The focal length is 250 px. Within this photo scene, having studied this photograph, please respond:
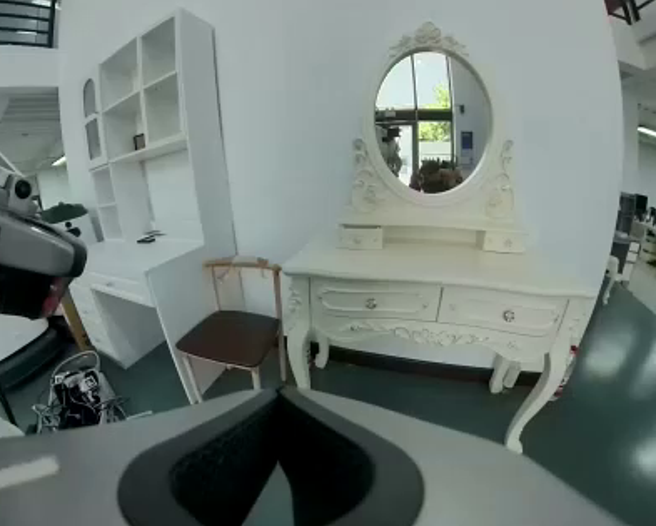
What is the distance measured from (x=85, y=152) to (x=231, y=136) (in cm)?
111.0

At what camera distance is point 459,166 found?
0.991m

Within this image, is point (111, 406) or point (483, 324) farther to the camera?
point (111, 406)

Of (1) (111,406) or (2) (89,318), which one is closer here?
(1) (111,406)

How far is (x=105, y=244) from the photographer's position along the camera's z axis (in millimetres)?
1299

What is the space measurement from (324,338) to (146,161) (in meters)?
1.495

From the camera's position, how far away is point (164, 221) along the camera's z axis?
136.8cm

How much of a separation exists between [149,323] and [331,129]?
1.602m

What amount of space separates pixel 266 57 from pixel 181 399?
1.778 metres

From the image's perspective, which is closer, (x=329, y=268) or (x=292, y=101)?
(x=329, y=268)

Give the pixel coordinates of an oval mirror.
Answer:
(433, 122)

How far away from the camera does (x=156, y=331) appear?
144.5 cm

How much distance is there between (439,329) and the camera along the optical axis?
0.758 m

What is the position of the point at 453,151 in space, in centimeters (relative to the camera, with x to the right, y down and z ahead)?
(52.9, -46.0, 98.0)

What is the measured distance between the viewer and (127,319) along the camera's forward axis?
1.238 meters

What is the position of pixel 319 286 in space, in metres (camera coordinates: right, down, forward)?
(-0.026, 0.075, 0.807)

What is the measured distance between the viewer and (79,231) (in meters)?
1.398

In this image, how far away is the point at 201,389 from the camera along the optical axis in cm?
109.9
